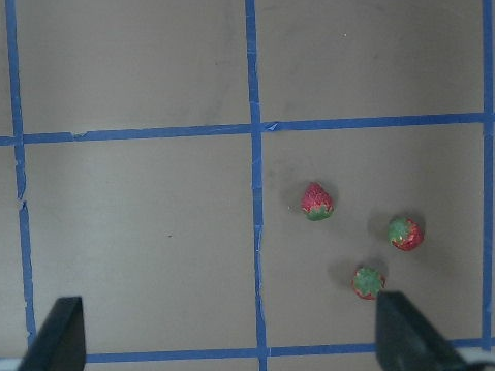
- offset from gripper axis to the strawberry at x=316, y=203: 10.8cm to the right; 4.3cm down
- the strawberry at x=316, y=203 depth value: 46.8cm
